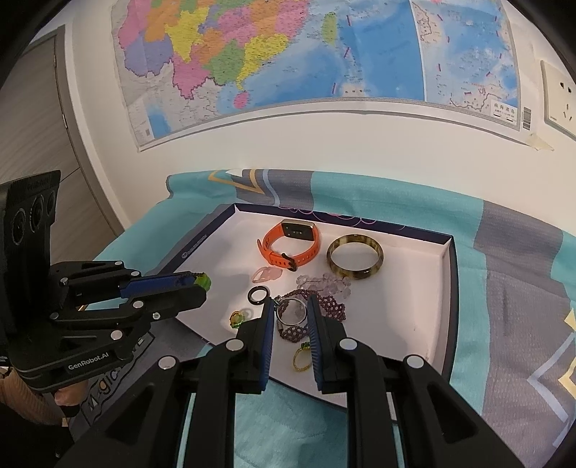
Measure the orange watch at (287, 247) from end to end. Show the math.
Actual span: about 6.8 cm
Opposite edges: (268, 262), (315, 226)
Span in the image = sqrt((315 - 268)^2 + (262 - 226)^2) = 59 px
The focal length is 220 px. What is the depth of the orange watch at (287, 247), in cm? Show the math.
Depth = focal length * actual span / span in the image = 220 * 6.8 / 59 = 25.4 cm
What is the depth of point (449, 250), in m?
0.188
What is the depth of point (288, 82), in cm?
24.8
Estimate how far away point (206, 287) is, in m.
0.151
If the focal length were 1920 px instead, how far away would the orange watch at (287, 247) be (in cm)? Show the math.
Depth = focal length * actual span / span in the image = 1920 * 6.8 / 59 = 221.3 cm
